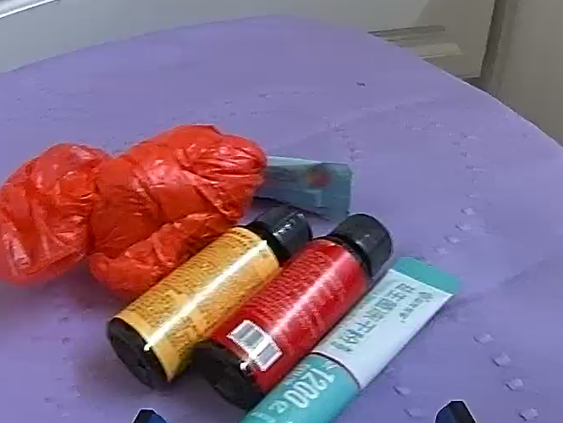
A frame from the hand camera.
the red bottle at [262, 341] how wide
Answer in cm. roughly 2.1 cm
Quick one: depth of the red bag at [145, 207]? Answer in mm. roughly 148 mm
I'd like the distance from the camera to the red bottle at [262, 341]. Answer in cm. roughly 13.0 cm
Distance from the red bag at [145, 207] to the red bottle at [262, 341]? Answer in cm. roughly 5.5 cm
